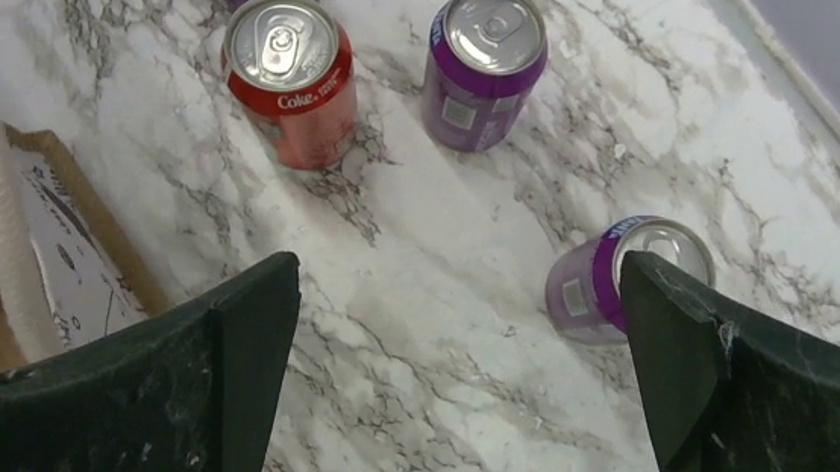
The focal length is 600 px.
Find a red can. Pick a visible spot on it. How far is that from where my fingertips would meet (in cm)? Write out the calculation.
Where the fingertips would meet: pixel (460, 261), depth ≈ 14.9 cm
Red can: pixel (288, 56), depth ≈ 28.8 cm
Forward = object depth - fingertip depth = 28.8 - 14.9 = 13.9 cm
Right of the fingertips ≈ -8.9 cm
Down from the fingertips ≈ -8.1 cm
Straight-line distance = √(forward² + right² + down²) = √(13.9² + (-8.9)² + (-8.1)²) = 18.4 cm
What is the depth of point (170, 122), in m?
0.384
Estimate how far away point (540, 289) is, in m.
0.395
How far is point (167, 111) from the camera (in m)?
0.385
